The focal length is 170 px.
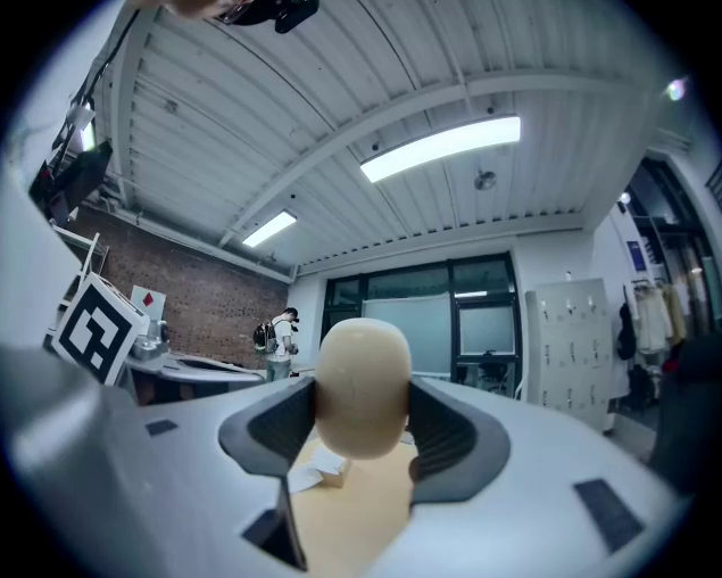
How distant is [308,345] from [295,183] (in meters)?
2.775

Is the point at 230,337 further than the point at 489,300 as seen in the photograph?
Yes

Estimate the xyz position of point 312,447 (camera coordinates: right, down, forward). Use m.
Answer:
(-0.218, 0.697, 0.574)

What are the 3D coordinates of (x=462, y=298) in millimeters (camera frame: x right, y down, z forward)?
(1474, 135, 2281)

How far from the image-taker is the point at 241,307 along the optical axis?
309.4cm

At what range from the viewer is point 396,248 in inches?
104.77

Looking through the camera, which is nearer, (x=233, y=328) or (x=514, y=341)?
(x=514, y=341)

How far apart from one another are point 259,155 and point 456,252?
8.925 ft

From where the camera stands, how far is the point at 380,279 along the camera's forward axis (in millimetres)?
3217

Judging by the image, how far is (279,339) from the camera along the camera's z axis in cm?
224.9

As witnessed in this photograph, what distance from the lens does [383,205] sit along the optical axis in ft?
6.481

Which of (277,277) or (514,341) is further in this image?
(277,277)

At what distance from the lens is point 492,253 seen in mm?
2159

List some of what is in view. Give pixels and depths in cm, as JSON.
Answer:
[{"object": "soap", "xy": [364, 386], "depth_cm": 8.4}]

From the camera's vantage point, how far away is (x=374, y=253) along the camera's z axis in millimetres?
2867

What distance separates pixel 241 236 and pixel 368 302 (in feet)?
8.599

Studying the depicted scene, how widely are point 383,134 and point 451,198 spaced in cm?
105.8

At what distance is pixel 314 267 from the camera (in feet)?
11.873
